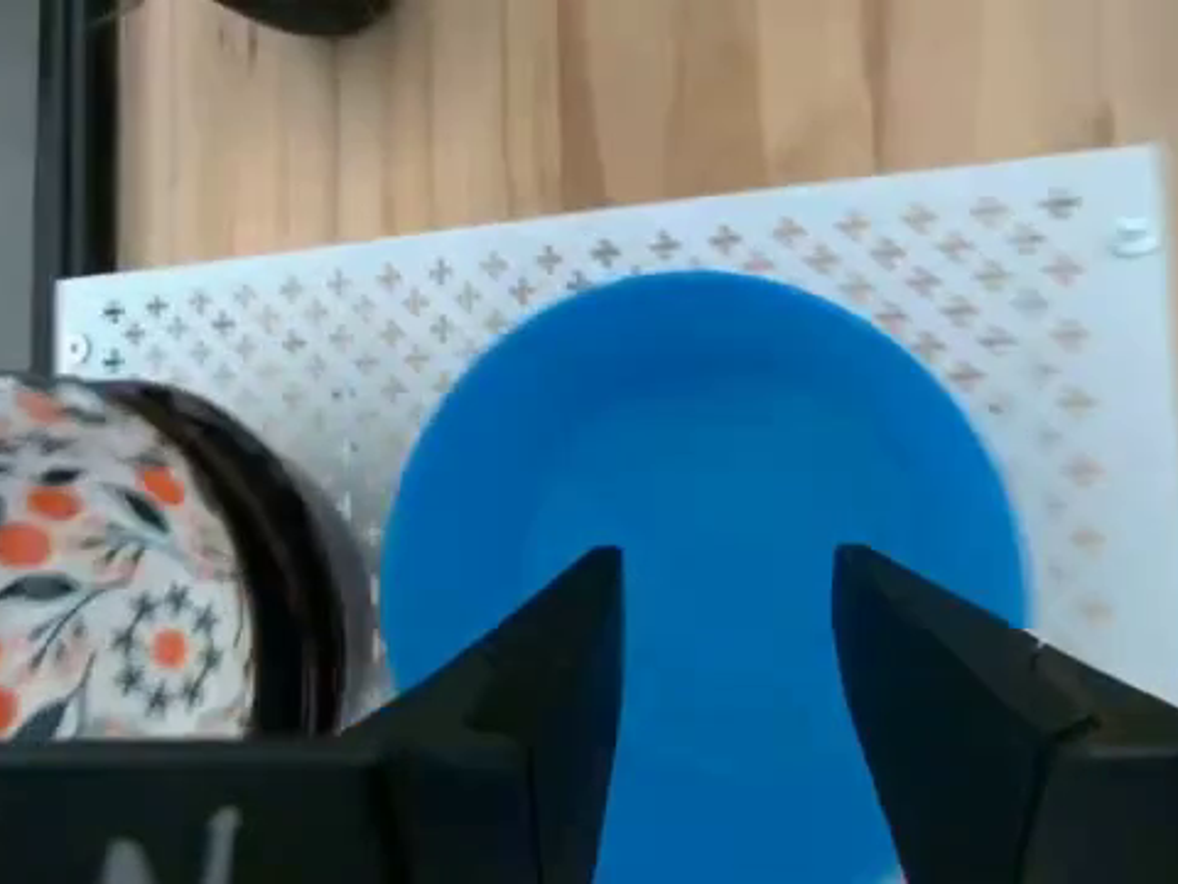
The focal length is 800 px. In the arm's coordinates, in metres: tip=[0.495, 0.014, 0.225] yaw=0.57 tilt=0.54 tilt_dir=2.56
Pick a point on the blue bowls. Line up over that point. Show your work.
Blue bowls: at (705, 531)
Going straight down, the gripper lands at: (781, 578)
Gap right in the image ≈ -0.016 m
Gap up in the image ≈ 0.010 m
Image right, in the arm's axes = (cos(yaw), sin(yaw)) = (cos(0.57), sin(0.57)) = (0.842, 0.540)
Image up, in the arm's axes = (-sin(yaw), cos(yaw)) = (-0.540, 0.842)
Move = gap right · image right + gap up · image up = -0.016 · (0.842, 0.540) + 0.010 · (-0.540, 0.842) = (-0.019, 0.000) m
New position = tip + move = (0.495, 0.014) + (-0.019, 0.000) = (0.476, 0.014) m
Length of the move = √((-0.019)² + 0.000²) = 0.019 m
Already lined up (within 0.02 m)? 0.019 < 0.02, so yes
